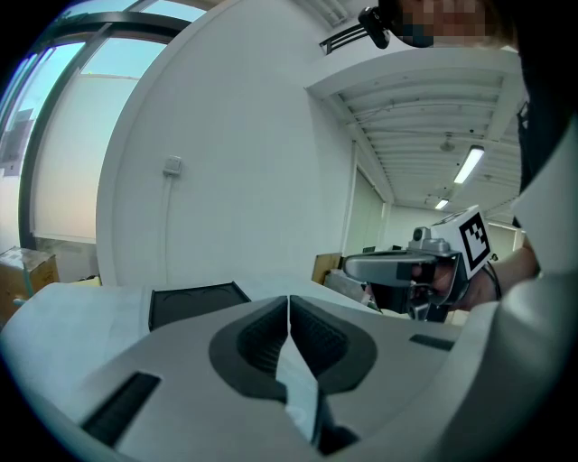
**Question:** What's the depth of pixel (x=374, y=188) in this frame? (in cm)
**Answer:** 300.5 centimetres

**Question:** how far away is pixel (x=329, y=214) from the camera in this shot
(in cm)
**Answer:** 150.6 centimetres

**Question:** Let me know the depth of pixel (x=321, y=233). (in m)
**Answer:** 1.446 metres

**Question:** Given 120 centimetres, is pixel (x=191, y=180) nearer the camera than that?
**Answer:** Yes

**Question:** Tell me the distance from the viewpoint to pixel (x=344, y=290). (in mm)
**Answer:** 1416 millimetres

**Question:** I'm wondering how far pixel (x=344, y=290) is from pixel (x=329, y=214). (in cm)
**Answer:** 88.5 centimetres

